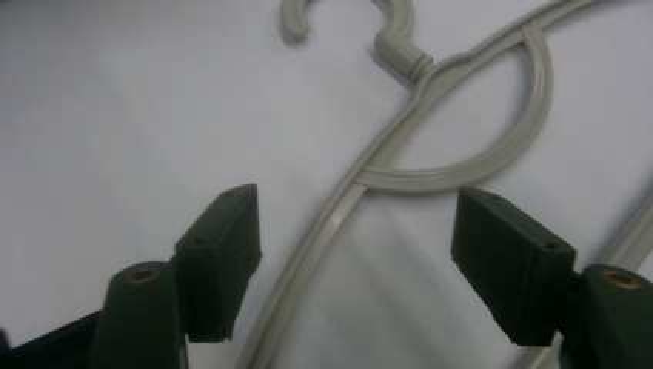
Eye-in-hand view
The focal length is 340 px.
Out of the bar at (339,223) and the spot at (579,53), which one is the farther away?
Farther: the spot at (579,53)
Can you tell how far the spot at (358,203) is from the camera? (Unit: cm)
Approximately 13.3 cm.
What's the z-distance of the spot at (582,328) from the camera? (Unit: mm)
About 60 mm from the camera.
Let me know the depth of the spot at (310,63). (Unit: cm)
The camera is 16.0 cm from the spot at (310,63).
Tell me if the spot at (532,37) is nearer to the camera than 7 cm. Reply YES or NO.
NO
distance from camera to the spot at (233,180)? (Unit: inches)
Somewhere near 5.4 in.
